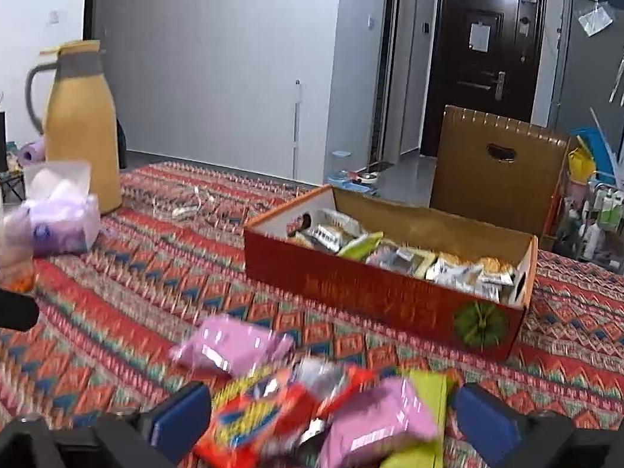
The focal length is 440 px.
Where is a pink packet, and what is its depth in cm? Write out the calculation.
Location: (388, 417)
Edges: (326, 438), (423, 404)
Size in the image = √((423 - 326)² + (438 - 404)²) = 103 px
Real size ≈ 7.6 cm
Depth = focal length · real size / size in the image = 440 · 7.6 / 103 = 32.5 cm
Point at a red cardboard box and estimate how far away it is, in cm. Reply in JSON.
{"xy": [464, 321], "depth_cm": 42.6}
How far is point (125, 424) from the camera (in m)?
0.082
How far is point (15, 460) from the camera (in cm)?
6.7
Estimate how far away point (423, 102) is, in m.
4.547
